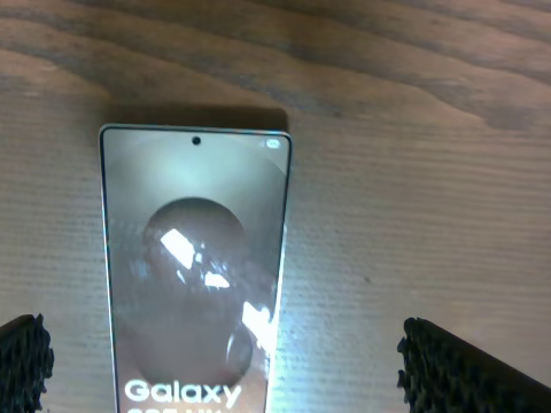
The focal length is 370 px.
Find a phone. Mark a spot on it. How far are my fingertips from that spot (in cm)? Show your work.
Where the fingertips would meet: pixel (229, 339), depth ≈ 9.5 cm
Phone: pixel (196, 179), depth ≈ 15.2 cm
Ahead = object depth − fingertip depth = 15.2 − 9.5 = 5.7 cm
Right of the fingertips ≈ -1.4 cm
Down from the fingertips ≈ -4.5 cm
Distance = √(ahead² + right² + down²) = √(5.7² + (-1.4)² + (-4.5)²) = 7.4 cm
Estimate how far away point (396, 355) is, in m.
0.197
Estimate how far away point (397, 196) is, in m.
0.171
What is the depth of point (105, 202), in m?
0.154
